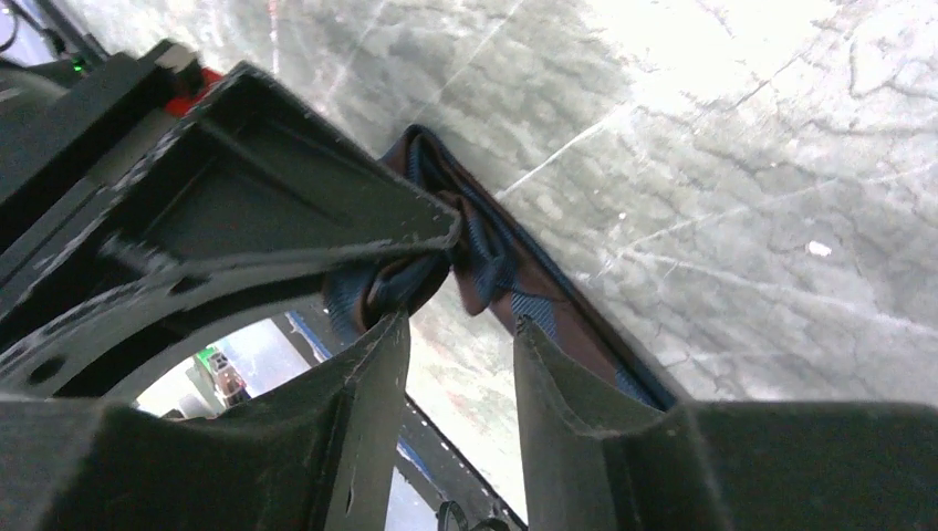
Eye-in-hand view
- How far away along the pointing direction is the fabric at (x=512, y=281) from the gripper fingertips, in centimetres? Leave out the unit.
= 2.7
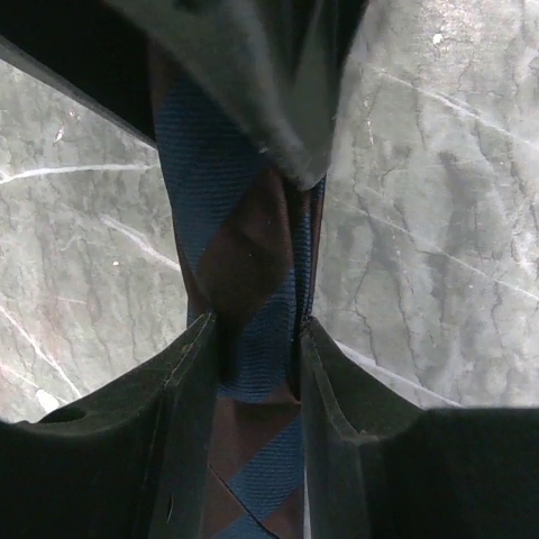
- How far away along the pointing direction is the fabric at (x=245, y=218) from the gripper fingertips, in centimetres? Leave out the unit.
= 0.7
